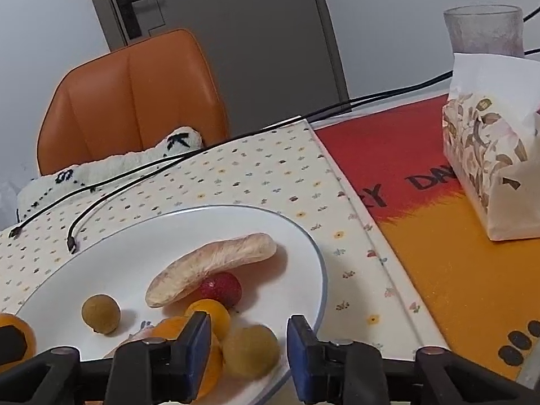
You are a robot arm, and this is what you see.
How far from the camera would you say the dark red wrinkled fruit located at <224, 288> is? Looks like 245 millimeters.
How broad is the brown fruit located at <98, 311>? About 27 millimeters.
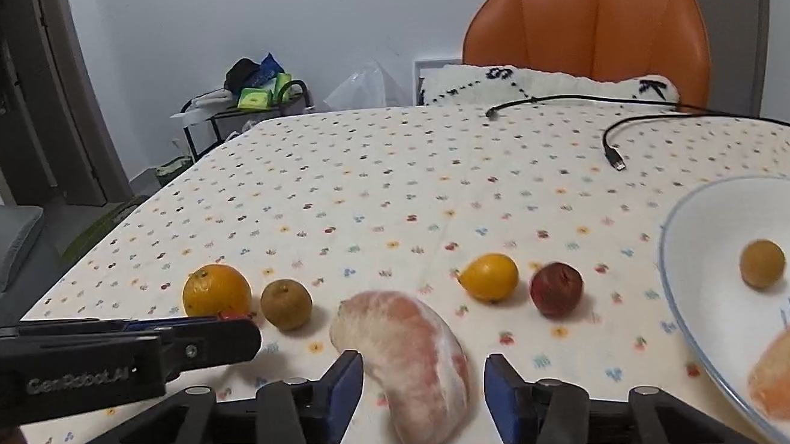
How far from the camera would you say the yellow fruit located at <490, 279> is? Looks like 220 millimeters.
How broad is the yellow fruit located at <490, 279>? About 27 millimeters.
